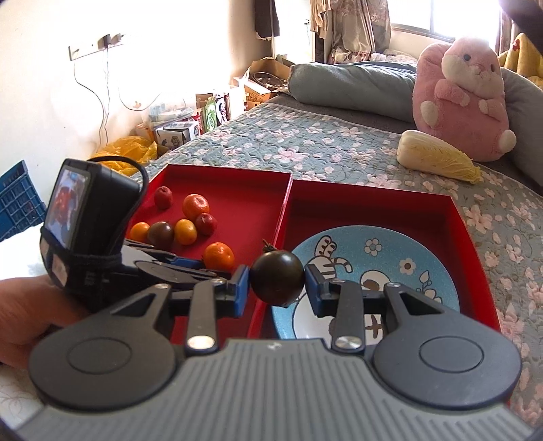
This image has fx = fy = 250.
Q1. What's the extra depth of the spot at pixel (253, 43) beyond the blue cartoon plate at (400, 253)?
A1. 164.5 centimetres

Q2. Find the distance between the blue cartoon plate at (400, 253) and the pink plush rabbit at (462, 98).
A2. 47.8 centimetres

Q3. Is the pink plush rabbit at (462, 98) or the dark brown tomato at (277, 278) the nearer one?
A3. the dark brown tomato

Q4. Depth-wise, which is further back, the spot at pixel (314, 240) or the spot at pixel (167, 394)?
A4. the spot at pixel (314, 240)

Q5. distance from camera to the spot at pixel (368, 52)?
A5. 179.4 centimetres

